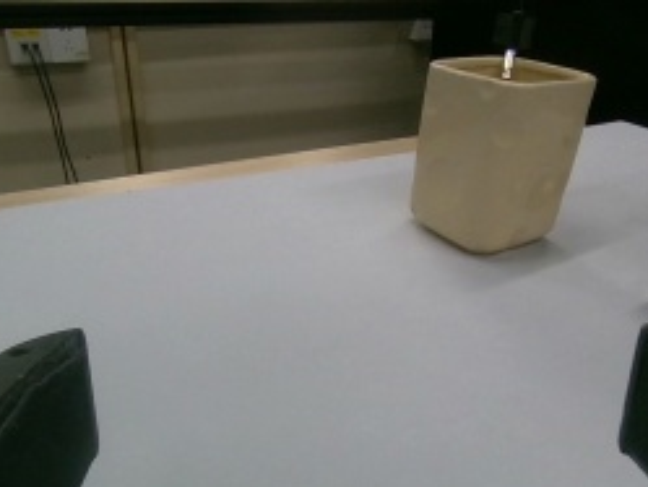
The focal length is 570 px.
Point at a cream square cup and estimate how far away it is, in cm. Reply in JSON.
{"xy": [503, 123], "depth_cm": 31.7}
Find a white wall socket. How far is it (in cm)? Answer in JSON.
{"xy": [61, 42], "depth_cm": 126.4}
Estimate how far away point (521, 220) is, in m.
0.35
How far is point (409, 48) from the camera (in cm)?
180.1
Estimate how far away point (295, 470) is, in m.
0.21
